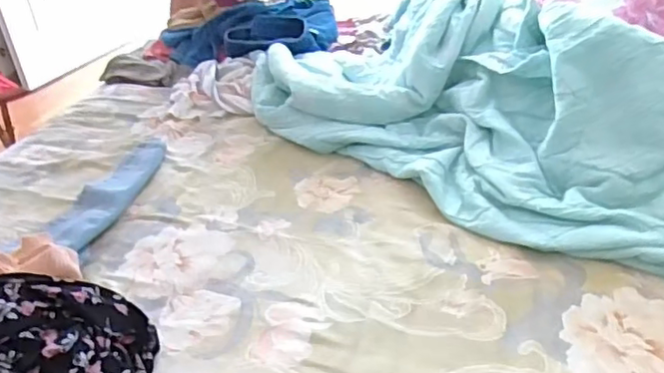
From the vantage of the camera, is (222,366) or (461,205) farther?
(461,205)

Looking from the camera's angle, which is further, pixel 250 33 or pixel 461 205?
pixel 250 33

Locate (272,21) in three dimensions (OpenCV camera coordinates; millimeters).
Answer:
(-139, -383, 1438)

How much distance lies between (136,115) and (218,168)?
12.59 inches

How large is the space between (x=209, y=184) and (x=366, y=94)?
0.317 m

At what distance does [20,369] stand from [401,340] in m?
0.415

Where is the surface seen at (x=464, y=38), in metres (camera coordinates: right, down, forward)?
(0.235, -0.263, 1.107)

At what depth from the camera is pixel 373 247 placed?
0.885 m

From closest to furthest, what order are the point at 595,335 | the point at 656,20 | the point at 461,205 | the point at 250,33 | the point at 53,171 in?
the point at 595,335, the point at 461,205, the point at 656,20, the point at 53,171, the point at 250,33

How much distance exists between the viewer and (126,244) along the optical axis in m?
0.939

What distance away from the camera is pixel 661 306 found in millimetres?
749

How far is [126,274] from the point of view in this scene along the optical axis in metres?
0.875

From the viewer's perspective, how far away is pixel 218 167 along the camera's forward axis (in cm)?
111.9

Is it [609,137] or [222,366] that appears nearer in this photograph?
[222,366]

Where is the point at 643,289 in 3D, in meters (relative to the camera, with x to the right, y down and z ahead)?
(0.384, 0.127, 0.774)

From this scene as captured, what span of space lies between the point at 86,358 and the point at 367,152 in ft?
1.876

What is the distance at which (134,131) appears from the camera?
50.01 inches

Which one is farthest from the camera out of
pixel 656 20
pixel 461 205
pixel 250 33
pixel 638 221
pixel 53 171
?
pixel 250 33

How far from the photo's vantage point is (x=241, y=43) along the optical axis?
4.567 ft

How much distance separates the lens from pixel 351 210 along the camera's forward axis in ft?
3.176

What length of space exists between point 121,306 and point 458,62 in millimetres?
713

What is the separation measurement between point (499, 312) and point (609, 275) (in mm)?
161

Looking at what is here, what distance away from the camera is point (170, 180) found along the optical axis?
1088 mm
